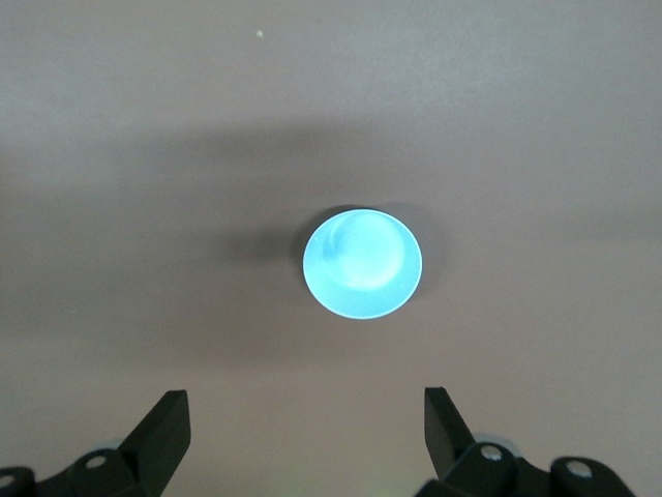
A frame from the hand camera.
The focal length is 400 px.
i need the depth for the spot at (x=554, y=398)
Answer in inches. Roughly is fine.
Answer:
around 20 inches
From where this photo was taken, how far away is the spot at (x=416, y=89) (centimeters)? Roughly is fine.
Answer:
around 39 centimeters
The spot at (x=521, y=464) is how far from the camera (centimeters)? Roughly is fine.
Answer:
around 10 centimeters
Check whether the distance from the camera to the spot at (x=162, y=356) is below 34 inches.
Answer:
yep
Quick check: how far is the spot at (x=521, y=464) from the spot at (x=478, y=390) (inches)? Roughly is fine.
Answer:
around 18 inches
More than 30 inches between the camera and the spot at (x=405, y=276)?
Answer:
nope
